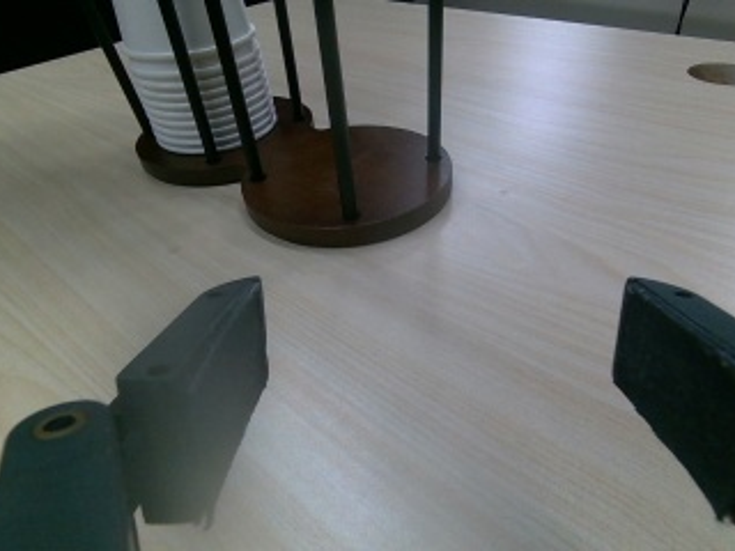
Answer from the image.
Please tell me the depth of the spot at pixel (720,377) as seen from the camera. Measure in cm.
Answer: The camera is separated from the spot at pixel (720,377) by 6.8 centimeters.
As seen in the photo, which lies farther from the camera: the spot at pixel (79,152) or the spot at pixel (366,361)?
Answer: Of the spot at pixel (79,152) and the spot at pixel (366,361), the one farther from the camera is the spot at pixel (79,152).
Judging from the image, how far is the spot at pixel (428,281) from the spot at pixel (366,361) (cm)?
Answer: The distance of the spot at pixel (428,281) from the spot at pixel (366,361) is about 4.7 centimeters.
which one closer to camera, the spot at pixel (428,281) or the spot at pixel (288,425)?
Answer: When the spot at pixel (428,281) and the spot at pixel (288,425) are compared by distance to the camera, the closer is the spot at pixel (288,425).
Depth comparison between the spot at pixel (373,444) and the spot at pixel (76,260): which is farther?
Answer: Between the spot at pixel (76,260) and the spot at pixel (373,444), the one that lies farther from the camera is the spot at pixel (76,260).
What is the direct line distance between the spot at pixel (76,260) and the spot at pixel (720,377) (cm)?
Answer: The distance separating the spot at pixel (76,260) and the spot at pixel (720,377) is roughly 25.0 centimeters.
